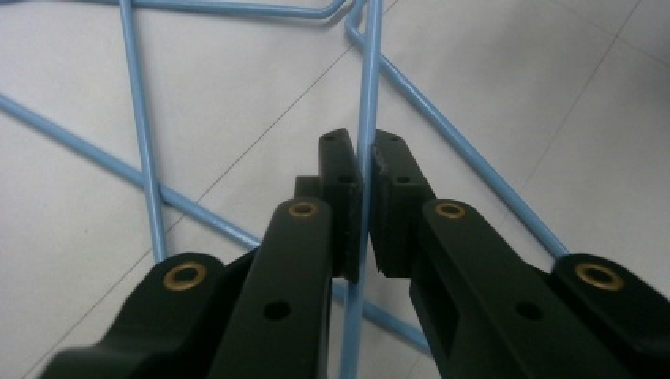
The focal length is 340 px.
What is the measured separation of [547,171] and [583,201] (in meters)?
0.017

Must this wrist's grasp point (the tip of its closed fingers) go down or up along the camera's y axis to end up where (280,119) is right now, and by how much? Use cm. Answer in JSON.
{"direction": "up", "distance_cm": 2.3}

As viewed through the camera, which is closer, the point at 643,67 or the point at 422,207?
the point at 422,207

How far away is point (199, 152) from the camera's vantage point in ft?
0.425

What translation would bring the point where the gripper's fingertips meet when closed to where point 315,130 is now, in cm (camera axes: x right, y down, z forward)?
(-1.3, -1.9, 2.8)

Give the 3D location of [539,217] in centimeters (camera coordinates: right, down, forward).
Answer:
(7.7, 1.0, 12.9)

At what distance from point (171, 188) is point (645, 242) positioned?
0.178m

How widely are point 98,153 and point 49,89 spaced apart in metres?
0.038

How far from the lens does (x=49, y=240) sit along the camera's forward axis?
0.115 metres

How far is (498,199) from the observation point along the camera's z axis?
5.13 inches

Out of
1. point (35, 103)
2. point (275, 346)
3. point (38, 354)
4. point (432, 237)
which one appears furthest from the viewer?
point (35, 103)

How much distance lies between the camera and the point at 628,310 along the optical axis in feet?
0.165

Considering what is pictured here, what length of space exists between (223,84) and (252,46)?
22 mm

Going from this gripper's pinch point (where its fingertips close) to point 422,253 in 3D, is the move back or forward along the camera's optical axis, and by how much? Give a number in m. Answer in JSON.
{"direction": "back", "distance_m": 0.036}

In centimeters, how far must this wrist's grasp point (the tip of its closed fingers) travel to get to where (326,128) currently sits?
3.6

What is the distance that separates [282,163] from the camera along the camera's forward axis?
130 millimetres

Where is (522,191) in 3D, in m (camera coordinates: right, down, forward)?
(0.072, 0.001, 0.132)

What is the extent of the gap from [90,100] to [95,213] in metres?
0.048

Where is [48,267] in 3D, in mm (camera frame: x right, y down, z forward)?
(-95, 26, 112)

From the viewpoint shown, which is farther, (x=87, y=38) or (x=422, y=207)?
(x=87, y=38)

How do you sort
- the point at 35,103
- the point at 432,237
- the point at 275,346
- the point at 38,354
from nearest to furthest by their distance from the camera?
1. the point at 275,346
2. the point at 432,237
3. the point at 38,354
4. the point at 35,103

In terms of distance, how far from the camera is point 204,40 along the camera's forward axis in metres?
0.147

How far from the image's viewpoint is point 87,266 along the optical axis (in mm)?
113

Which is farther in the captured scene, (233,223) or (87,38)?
(87,38)

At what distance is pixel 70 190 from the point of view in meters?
0.121

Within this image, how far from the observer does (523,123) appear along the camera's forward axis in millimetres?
143
